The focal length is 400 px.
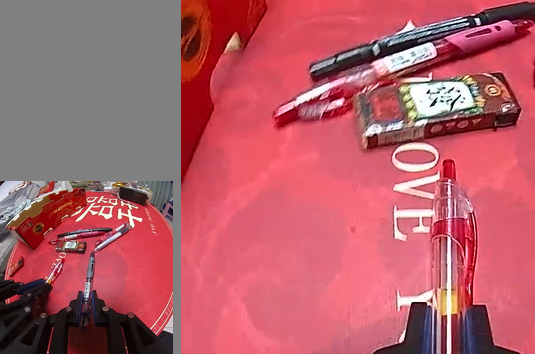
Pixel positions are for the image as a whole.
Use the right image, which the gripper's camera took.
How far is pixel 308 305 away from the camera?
0.131 meters

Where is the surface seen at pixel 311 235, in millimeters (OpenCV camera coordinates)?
(-17, 21, 144)

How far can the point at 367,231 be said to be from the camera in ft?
0.470

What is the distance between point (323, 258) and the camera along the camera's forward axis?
139mm

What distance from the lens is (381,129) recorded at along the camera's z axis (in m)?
0.154

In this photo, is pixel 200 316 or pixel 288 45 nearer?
pixel 200 316

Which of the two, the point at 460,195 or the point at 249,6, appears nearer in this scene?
the point at 460,195

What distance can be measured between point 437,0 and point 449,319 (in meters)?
0.181

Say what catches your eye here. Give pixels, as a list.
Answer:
- clear red pen (453, 230)

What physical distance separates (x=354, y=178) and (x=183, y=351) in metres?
0.093

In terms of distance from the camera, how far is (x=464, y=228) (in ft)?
0.431

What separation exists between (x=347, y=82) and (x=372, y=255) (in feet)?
0.251

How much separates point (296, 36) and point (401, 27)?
0.056 metres

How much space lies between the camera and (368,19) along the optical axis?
209 mm

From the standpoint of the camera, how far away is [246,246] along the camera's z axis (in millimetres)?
145

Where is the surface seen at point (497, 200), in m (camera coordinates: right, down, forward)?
(0.053, 0.009, 0.145)

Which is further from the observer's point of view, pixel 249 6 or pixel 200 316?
pixel 249 6

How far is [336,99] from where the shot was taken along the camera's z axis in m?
0.170
